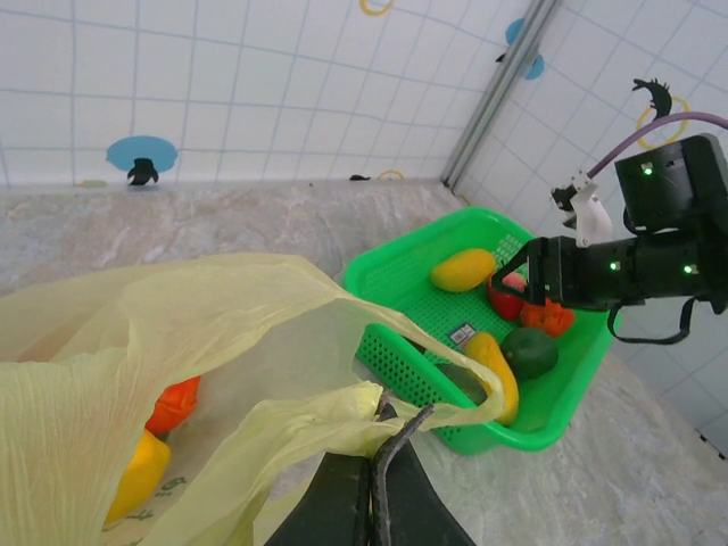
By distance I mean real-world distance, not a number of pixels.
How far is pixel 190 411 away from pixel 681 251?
41.3 centimetres

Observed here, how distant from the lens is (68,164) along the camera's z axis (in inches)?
22.35

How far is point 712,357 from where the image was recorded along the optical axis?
669 mm

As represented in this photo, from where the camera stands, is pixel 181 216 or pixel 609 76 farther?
pixel 609 76

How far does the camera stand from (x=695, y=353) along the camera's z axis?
0.685m

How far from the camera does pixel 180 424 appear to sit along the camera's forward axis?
1.186 feet

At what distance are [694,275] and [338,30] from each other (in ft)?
1.780

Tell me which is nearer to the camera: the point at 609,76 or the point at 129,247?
the point at 129,247

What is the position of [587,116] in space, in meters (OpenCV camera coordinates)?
(0.390, -0.275, 0.767)

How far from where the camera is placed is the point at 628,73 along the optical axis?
70.8 cm

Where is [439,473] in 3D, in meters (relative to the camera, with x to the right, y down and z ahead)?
(0.077, 0.198, 0.442)

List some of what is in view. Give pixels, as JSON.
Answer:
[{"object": "plastic bag", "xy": [216, 330]}]

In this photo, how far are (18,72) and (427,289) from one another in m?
0.547

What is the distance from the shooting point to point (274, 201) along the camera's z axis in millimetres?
686

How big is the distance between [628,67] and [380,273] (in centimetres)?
55.2

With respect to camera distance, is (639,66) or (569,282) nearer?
(569,282)

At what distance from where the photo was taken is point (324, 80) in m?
0.680

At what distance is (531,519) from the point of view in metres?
0.441
